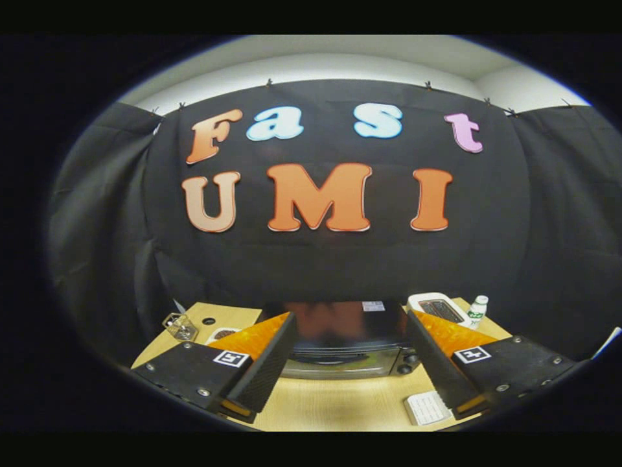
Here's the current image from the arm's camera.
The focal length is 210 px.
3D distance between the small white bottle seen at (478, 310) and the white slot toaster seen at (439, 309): 12.2 centimetres
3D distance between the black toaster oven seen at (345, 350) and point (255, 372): 32.6 centimetres
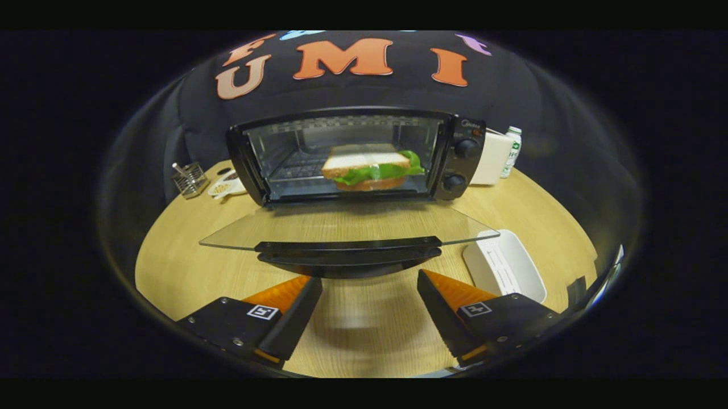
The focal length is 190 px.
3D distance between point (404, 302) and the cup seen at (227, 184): 51.5 centimetres
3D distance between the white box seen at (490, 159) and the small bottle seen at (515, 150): 14.9 centimetres
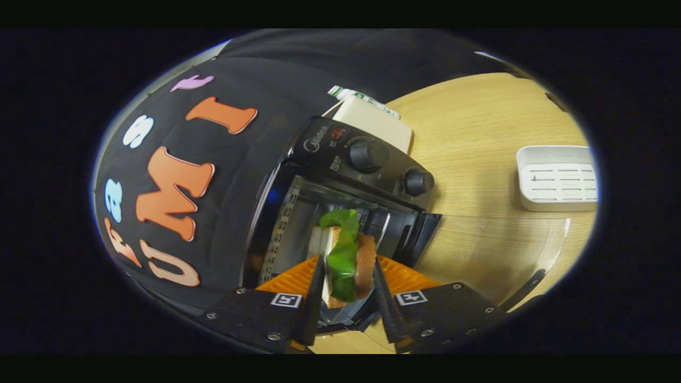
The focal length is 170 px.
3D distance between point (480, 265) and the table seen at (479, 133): 19.3 centimetres
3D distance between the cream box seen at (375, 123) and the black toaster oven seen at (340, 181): 18.6 centimetres
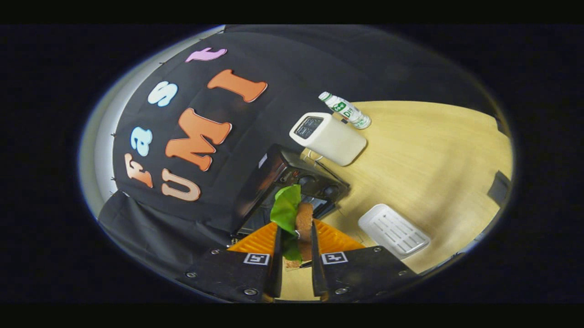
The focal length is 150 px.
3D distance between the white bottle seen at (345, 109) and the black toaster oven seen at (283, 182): 30.2 centimetres
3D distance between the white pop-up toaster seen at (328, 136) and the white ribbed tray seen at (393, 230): 29.1 centimetres
